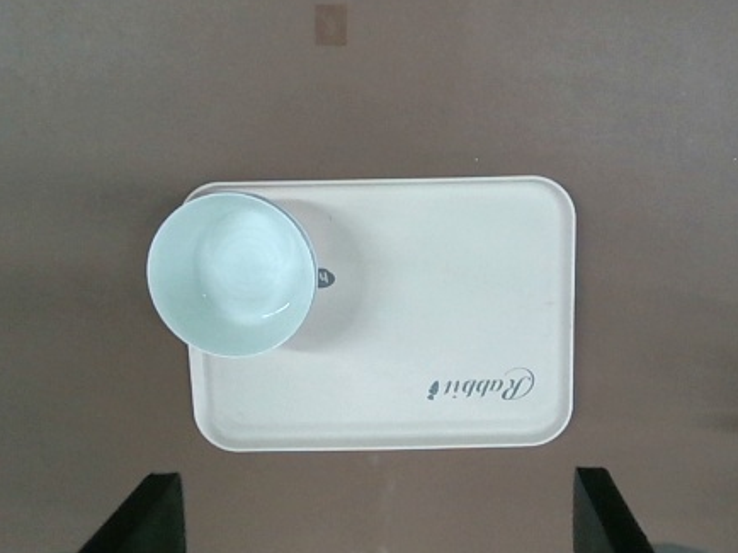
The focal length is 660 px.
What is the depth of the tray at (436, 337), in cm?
54.1
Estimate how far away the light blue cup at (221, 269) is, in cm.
45.8
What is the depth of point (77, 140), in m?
0.506
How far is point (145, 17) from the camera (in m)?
0.492
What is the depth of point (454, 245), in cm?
51.6
